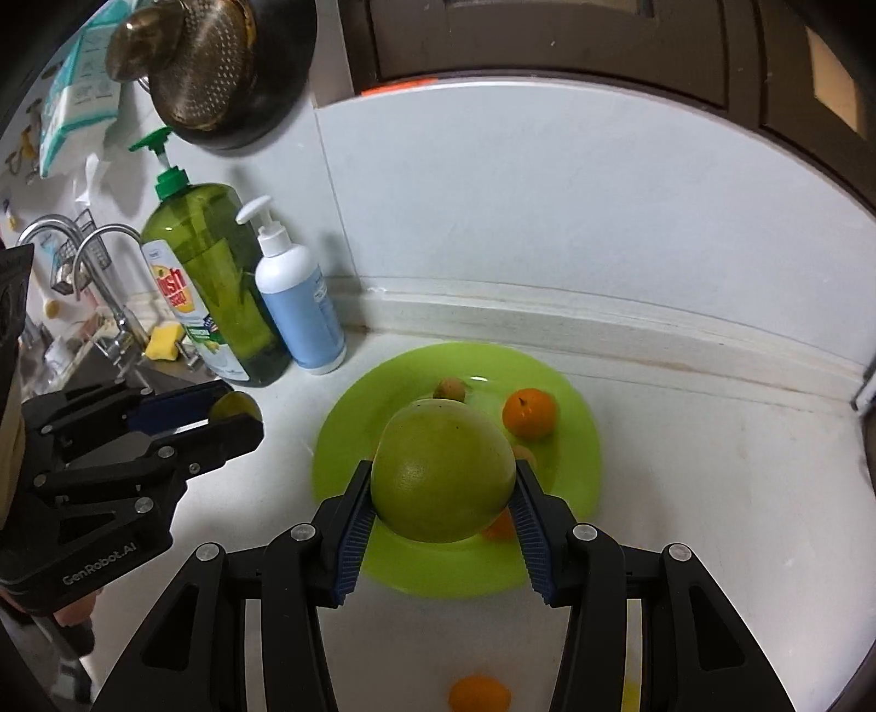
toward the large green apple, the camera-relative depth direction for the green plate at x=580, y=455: closer
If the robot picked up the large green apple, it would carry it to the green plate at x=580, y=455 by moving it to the right in the frame.
